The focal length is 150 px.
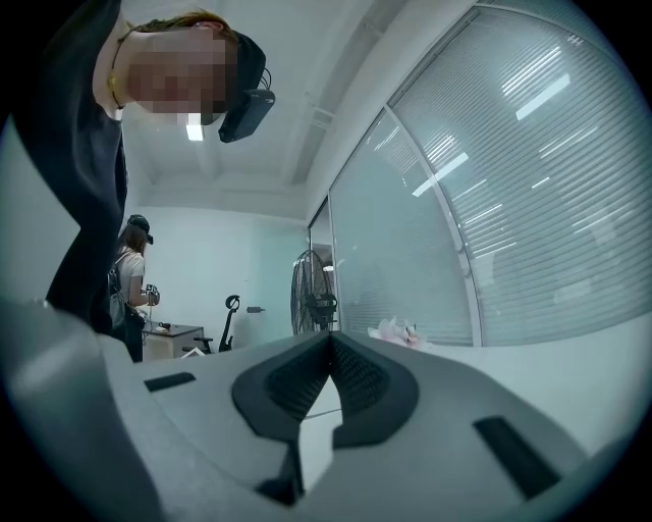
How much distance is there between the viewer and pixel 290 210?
2.62m

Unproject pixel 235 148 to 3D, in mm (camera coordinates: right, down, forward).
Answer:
(-1513, -1796, 1980)

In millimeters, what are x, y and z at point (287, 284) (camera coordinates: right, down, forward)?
(-582, 387, 2152)

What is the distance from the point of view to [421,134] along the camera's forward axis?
635 millimetres

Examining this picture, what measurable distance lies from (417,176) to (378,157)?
1.413 feet

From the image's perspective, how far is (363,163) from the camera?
114.2 centimetres

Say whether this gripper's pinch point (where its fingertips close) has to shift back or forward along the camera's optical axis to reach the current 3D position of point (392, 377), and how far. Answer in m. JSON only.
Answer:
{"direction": "back", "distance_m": 0.050}

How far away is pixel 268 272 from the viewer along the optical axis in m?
2.11

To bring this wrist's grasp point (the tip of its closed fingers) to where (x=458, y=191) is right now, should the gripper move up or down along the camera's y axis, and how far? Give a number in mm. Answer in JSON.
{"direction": "up", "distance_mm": 331}

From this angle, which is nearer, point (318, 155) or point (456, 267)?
point (456, 267)

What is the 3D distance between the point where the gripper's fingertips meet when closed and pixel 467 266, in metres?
0.64

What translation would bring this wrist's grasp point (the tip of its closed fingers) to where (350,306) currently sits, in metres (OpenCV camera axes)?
(0.192, 0.342, 1.111)

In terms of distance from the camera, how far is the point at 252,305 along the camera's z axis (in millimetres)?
1917

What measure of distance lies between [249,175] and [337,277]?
2.59 m

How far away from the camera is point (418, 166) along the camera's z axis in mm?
672

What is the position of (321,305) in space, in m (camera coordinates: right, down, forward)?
(-0.047, 0.321, 1.018)

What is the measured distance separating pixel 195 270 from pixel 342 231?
2107 mm

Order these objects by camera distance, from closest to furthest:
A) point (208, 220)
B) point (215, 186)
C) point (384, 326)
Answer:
point (384, 326) < point (208, 220) < point (215, 186)

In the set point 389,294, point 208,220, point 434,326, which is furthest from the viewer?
point 208,220

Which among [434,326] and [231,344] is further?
[231,344]

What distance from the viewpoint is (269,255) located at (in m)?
2.19

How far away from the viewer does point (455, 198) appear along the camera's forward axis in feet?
1.68

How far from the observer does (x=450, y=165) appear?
51.5 centimetres

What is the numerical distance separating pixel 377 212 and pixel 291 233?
1.70 m

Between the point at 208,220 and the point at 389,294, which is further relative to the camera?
the point at 208,220

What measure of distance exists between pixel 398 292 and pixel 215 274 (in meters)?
2.25

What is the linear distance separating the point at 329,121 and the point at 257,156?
53.03 inches
